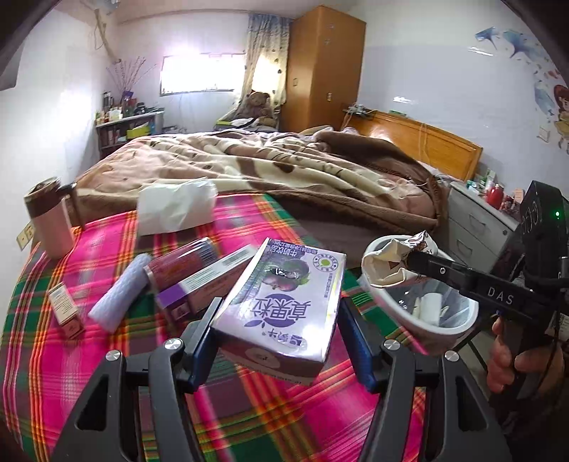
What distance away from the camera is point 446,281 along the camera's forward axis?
0.132 metres

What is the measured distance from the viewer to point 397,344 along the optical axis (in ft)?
0.237

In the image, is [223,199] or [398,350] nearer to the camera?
[398,350]

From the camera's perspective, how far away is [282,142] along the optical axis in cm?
111.6

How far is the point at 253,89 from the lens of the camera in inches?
81.76

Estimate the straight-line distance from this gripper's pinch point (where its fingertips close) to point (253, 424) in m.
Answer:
0.119

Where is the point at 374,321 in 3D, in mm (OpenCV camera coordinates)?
(114, 93, 242)

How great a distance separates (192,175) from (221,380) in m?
0.690

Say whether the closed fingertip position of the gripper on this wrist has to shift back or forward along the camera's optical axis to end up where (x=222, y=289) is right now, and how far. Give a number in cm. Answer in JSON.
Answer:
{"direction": "forward", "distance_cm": 11.0}

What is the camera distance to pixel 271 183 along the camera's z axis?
2.116ft

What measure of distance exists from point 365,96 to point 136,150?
2.064 metres

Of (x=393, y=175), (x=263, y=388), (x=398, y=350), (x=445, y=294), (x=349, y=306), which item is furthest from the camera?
(x=393, y=175)

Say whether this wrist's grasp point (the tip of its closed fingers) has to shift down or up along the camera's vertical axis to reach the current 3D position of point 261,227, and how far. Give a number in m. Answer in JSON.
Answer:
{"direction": "up", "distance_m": 0.066}

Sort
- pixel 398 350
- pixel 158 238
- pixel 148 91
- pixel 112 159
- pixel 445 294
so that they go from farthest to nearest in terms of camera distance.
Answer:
pixel 148 91 > pixel 112 159 > pixel 445 294 > pixel 158 238 > pixel 398 350

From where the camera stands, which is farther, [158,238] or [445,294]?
[445,294]

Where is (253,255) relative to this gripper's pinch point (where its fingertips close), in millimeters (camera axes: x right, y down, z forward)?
(-34, -23, 132)

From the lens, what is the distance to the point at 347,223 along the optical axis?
0.627 meters

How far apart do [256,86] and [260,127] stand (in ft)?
1.830

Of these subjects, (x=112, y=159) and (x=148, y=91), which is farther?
(x=148, y=91)

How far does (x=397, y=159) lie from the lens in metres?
1.035

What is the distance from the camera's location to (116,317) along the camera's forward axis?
17.9 cm

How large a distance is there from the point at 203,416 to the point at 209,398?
1.9 cm

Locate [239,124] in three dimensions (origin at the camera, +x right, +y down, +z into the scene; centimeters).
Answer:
(-45.2, -127.7, 204.8)

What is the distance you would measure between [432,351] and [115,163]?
1161 mm

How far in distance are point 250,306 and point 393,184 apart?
998 mm

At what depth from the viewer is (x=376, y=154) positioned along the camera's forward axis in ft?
3.546

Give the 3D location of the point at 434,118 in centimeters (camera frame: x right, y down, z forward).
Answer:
(113.1, -93.6, 112.3)
